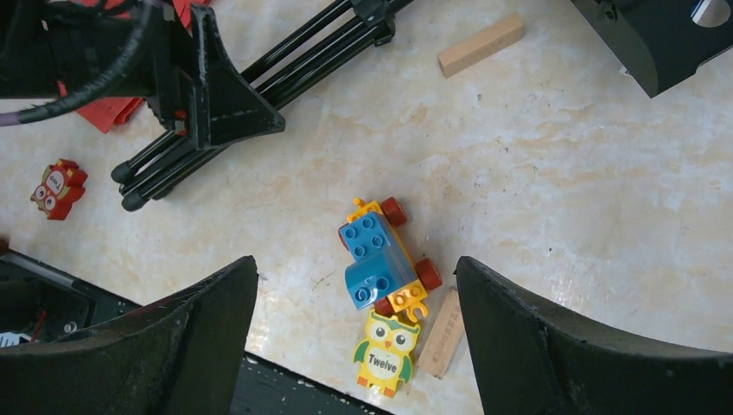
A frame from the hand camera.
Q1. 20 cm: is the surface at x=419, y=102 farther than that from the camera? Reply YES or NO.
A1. YES.

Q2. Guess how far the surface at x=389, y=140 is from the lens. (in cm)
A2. Approx. 36.7 cm.

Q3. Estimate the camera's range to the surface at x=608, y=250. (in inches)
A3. Approx. 12.0 in.

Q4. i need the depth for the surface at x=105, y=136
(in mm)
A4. Approx. 477 mm.

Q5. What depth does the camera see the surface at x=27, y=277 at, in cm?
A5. Approx. 47.0 cm.

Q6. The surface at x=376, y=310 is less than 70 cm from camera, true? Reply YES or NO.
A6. YES.

